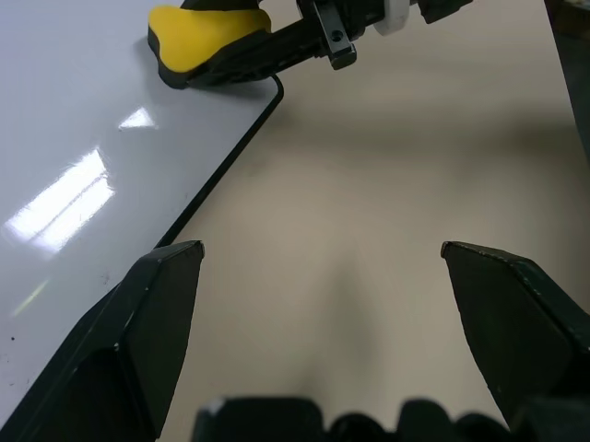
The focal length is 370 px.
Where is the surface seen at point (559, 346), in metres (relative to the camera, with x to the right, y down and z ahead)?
(0.045, 0.021, 0.061)

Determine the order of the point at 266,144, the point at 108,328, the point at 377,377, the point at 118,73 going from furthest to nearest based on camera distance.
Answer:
1. the point at 266,144
2. the point at 118,73
3. the point at 377,377
4. the point at 108,328

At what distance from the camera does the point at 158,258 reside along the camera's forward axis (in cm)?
7.9

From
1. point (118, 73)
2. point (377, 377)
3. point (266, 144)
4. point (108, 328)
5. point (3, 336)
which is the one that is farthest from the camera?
point (266, 144)

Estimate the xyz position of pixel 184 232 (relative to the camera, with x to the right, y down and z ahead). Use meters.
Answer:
(-0.054, 0.005, 0.178)

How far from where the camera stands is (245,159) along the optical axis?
0.21m

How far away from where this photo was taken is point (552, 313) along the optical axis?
63mm

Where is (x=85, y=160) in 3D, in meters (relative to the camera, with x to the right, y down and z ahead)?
(-0.091, -0.027, 0.155)

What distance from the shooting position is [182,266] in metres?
0.09

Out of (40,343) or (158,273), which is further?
(40,343)

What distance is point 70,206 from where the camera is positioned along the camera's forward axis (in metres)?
0.15

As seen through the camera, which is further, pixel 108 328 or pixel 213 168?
pixel 213 168

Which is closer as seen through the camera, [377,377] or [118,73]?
[377,377]

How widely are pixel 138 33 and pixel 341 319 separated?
0.18 m

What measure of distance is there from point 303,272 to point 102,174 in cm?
10.1

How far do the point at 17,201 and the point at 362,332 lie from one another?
148 millimetres

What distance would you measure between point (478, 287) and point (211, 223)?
132mm

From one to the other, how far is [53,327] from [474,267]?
140 mm

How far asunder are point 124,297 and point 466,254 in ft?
0.26

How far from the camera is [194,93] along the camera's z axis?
0.20 meters

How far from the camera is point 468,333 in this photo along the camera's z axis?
3.54 inches

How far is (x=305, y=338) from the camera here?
0.512 feet

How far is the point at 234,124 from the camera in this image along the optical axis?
0.21 metres
